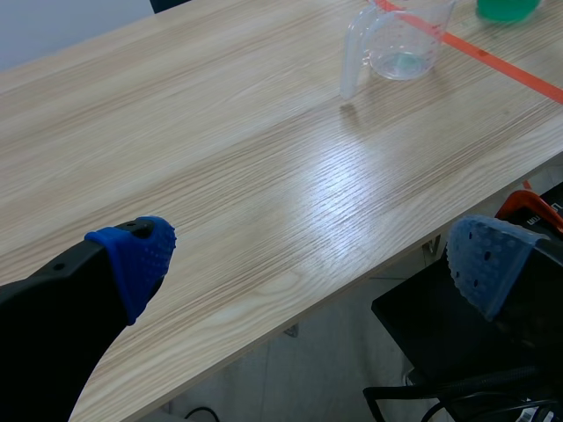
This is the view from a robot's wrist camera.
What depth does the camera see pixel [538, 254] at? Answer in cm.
It's about 8 centimetres away.
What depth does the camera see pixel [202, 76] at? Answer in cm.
It's about 47 centimetres away.
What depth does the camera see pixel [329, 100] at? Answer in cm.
It's about 41 centimetres away.
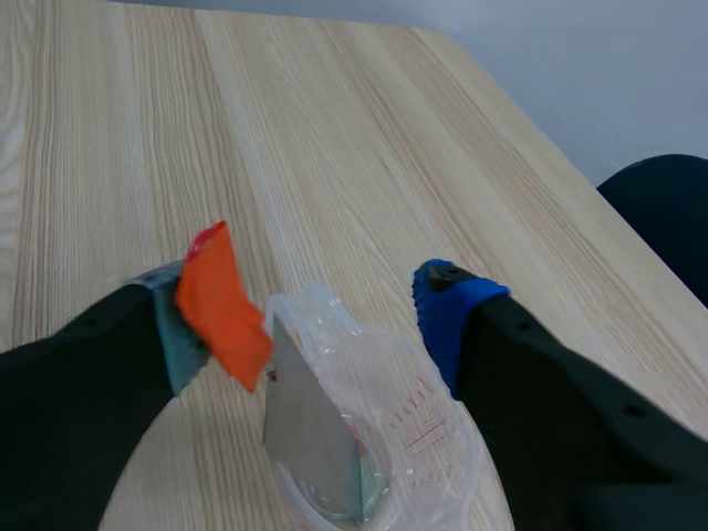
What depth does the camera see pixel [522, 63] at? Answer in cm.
It's about 68 centimetres away.
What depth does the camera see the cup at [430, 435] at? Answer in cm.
It's about 22 centimetres away.
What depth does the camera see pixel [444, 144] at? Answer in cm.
It's about 49 centimetres away.
